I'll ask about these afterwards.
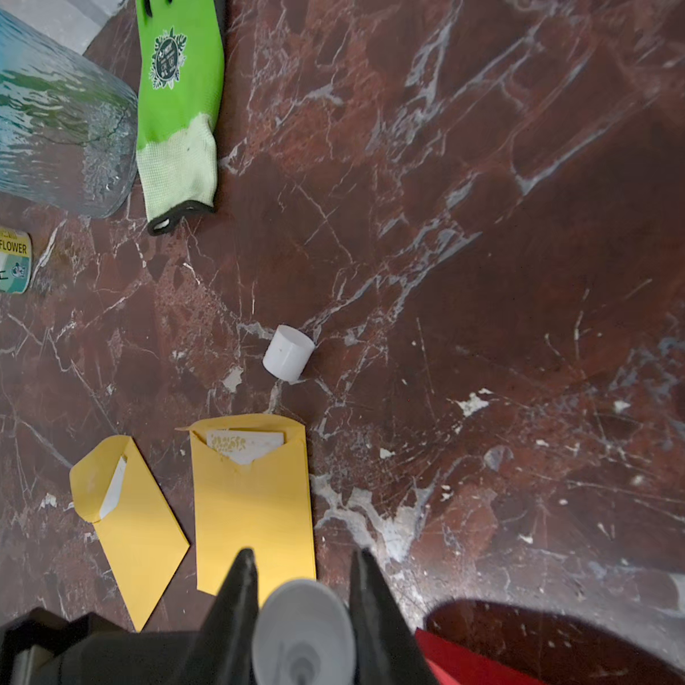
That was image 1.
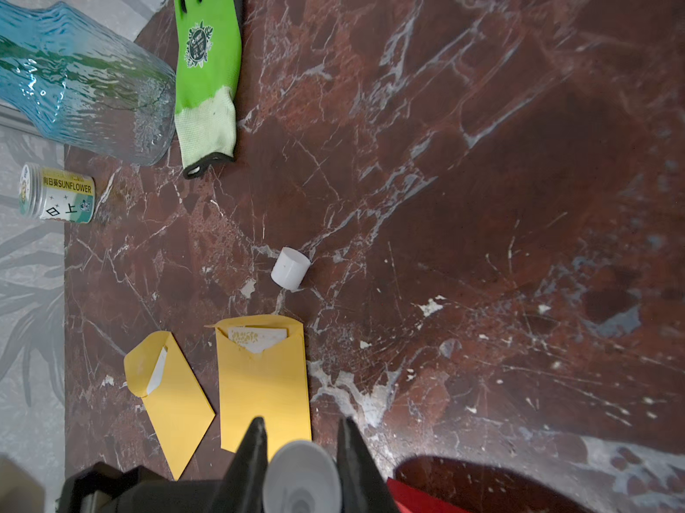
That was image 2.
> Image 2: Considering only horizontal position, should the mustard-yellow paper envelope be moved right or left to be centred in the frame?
right
